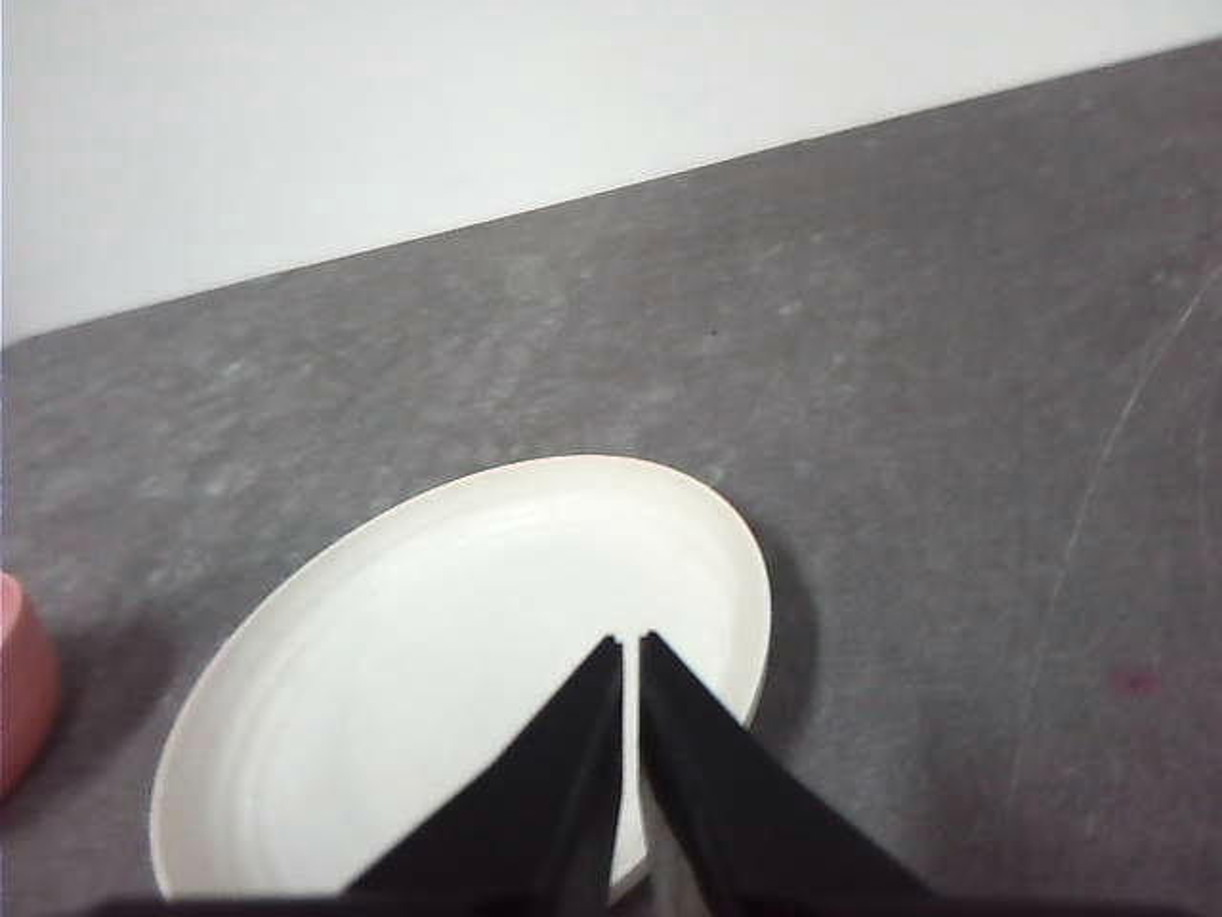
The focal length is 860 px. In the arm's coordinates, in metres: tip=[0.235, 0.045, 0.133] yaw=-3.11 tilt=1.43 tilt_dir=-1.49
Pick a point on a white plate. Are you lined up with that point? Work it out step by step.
White plate: pixel (442, 671)
Where the gripper would land if lowered vertically: below the image
Offset right in the image ~ -0.105 m
Offset up in the image ~ 0.130 m
Image right, in the arm's axes = (cos(yaw), sin(yaw)) = (cos(-3.11), sin(-3.11)) = (-1.000, -0.032)
Image up, in the arm's axes = (-sin(yaw), cos(yaw)) = (0.032, -1.000)
Move = offset right * image right + offset up * image up = -0.105 * (-1.000, -0.032) + 0.130 * (0.032, -1.000) = (0.109, -0.127) m
Target = tip + move = (0.235, 0.045) + (0.109, -0.127) = (0.344, -0.082) m
Length of the move = sqrt(0.109**2 + (-0.127)**2) = 0.167 m
Lined up (within 0.02 m)? 0.167 >= 0.02, so no
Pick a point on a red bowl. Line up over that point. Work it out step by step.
Red bowl: pixel (25, 686)
Where the gripper would land if lowered vertically: below the image
Offset right in the image ~ -0.253 m
Offset up in the image ~ 0.137 m
Image right, in the arm's axes = (cos(yaw), sin(yaw)) = (cos(-3.11), sin(-3.11)) = (-1.000, -0.032)
Image up, in the arm's axes = (-sin(yaw), cos(yaw)) = (0.032, -1.000)
Move = offset right * image right + offset up * image up = -0.253 * (-1.000, -0.032) + 0.137 * (0.032, -1.000) = (0.257, -0.129) m
Target = tip + move = (0.235, 0.045) + (0.257, -0.129) = (0.492, -0.084) m
Length of the move = sqrt(0.257**2 + (-0.129)**2) = 0.288 m
Lined up to begin with (within 0.02 m)? 0.288 >= 0.02, so no
